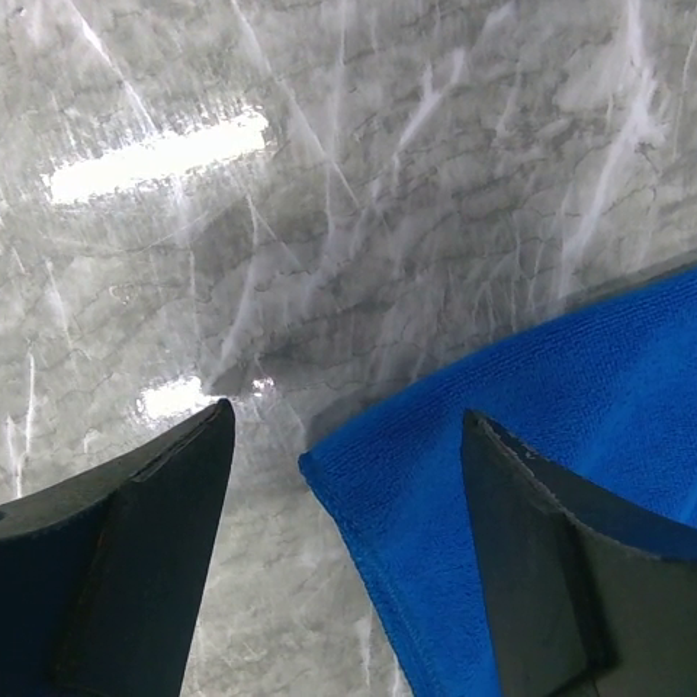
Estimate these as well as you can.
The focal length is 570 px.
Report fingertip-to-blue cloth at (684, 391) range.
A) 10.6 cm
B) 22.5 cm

A) 10.6 cm

